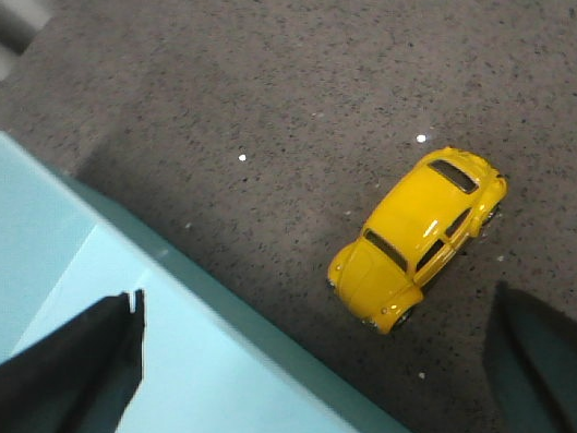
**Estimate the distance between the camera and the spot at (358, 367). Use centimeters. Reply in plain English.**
The depth is 28.6 centimeters.

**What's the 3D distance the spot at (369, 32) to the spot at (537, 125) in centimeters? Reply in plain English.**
Best guess: 12.4 centimeters.

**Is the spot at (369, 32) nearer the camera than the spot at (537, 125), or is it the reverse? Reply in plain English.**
It looks like the spot at (537, 125) is nearer.

